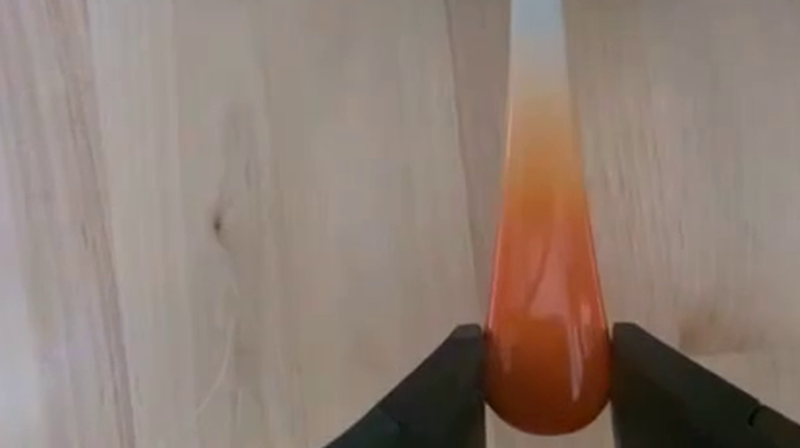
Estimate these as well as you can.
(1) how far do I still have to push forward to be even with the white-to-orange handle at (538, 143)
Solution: I'd say 1.5 cm.
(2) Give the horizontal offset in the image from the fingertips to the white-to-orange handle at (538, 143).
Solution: Probably 0.1 cm to the left.
